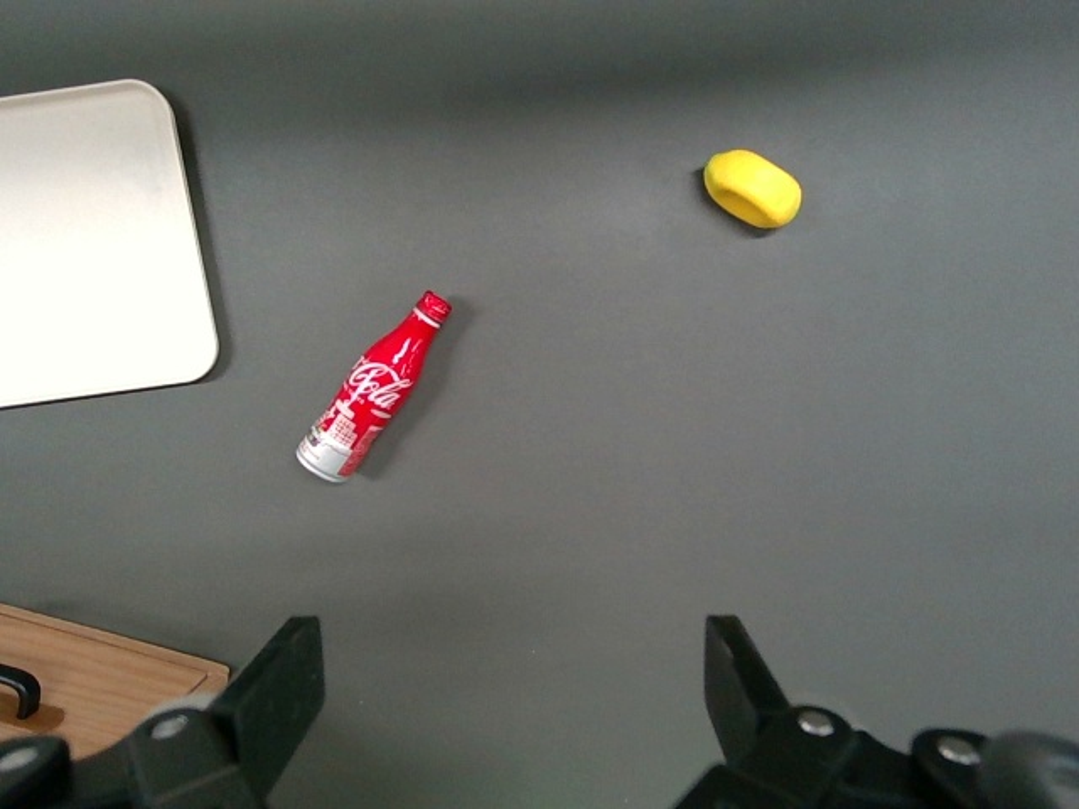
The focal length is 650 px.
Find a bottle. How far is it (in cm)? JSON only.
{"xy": [376, 388], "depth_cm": 56.0}
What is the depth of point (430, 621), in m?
0.63
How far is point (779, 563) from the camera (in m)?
0.62
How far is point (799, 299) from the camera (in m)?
0.59
